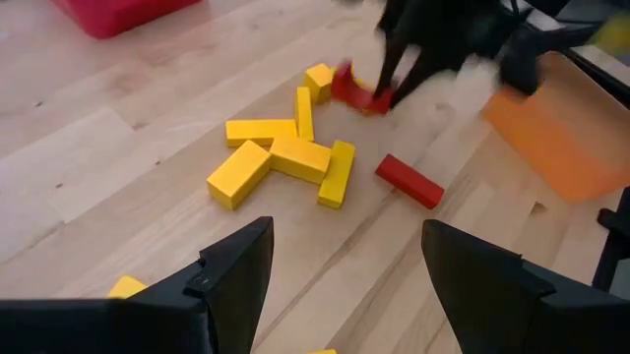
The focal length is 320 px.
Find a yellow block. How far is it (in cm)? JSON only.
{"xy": [237, 176], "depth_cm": 29.9}
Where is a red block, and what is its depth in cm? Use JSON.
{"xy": [395, 171], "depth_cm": 35.2}
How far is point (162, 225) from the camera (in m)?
0.29
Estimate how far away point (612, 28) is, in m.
0.47
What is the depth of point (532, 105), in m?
0.39
